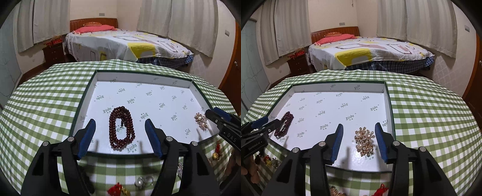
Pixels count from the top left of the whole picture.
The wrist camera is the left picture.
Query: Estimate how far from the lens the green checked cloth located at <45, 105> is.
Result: 18.5 centimetres
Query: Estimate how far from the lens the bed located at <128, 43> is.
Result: 41.8 centimetres
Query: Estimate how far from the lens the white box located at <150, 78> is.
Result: 26.2 centimetres
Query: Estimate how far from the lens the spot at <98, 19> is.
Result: 174.6 centimetres
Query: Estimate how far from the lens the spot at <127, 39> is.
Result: 54.1 centimetres
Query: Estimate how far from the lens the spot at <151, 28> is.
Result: 140.5 centimetres
